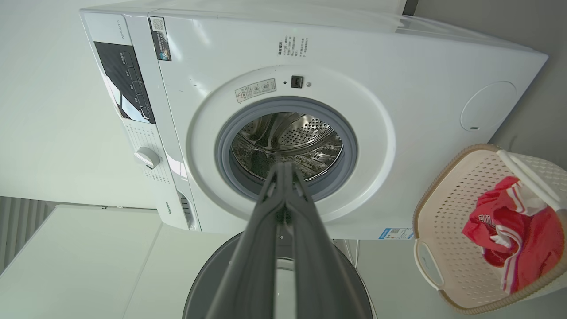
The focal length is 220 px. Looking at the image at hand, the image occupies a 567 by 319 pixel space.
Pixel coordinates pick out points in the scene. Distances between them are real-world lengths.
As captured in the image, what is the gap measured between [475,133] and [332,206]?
387mm

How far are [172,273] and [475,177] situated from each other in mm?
1478

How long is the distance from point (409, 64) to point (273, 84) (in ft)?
0.798

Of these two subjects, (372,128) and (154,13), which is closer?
(154,13)

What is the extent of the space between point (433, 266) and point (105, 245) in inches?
75.20

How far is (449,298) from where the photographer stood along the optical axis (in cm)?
42.7

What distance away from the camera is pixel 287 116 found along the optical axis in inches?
34.39

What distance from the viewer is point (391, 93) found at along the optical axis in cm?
40.9

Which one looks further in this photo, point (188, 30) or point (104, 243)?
point (104, 243)

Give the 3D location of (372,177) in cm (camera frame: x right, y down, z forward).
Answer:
(23.8, 5.7, 57.0)

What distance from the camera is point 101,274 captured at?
1.329 meters

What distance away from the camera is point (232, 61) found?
14.70 inches

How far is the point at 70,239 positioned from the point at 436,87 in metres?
2.258

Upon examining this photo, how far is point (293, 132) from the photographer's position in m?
0.917

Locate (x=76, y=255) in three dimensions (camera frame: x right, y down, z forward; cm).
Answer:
(-138.8, 67.6, 142.7)

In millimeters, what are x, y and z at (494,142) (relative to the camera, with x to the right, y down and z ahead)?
(495, -30, 491)

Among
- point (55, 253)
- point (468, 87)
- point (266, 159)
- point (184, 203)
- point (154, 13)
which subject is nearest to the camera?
point (154, 13)

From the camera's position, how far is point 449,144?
48.6 cm

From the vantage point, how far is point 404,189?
578 mm

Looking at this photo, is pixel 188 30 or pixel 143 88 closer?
pixel 188 30

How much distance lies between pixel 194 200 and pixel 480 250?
718 millimetres

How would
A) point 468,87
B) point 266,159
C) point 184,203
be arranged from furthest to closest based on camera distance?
point 266,159
point 184,203
point 468,87

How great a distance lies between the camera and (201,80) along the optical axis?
0.394 metres
